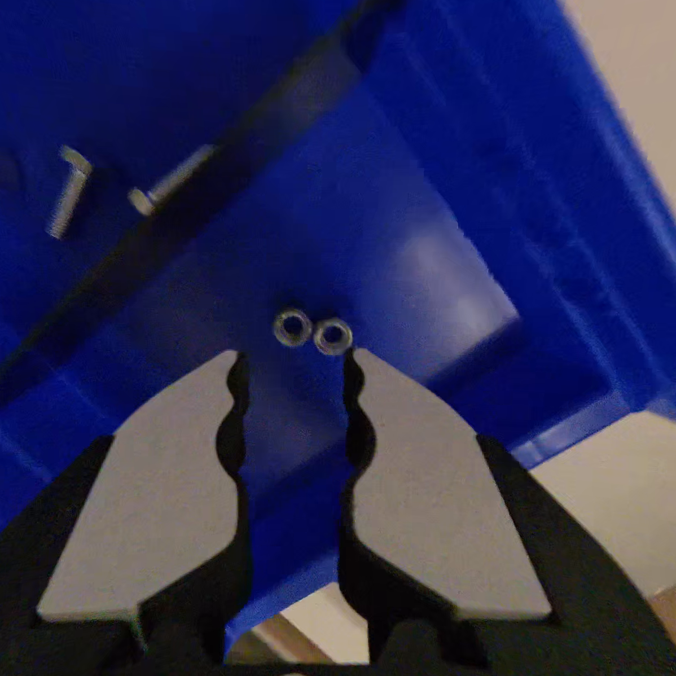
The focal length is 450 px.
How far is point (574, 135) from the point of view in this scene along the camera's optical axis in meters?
0.098

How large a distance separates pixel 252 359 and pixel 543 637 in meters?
0.163

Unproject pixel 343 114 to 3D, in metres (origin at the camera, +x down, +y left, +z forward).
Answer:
(-0.080, -0.001, 0.179)

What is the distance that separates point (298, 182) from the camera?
0.607 feet

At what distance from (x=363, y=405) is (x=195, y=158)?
4.89 inches

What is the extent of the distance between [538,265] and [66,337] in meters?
0.167

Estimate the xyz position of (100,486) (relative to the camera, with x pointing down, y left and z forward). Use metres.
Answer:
(0.027, 0.043, 0.076)

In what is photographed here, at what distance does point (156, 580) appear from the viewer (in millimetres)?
60

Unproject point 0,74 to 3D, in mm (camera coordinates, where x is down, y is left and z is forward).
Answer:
(-96, 125, 171)

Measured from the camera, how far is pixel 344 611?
10.03 inches

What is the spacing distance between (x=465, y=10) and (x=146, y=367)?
0.560 ft

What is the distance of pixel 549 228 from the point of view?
13.0cm

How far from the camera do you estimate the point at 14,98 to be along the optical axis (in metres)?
0.173

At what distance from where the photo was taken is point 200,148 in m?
0.180

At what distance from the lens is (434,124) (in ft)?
0.488

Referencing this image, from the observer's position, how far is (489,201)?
15.1 centimetres

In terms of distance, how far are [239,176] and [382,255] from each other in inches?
2.52

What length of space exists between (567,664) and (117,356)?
198 mm
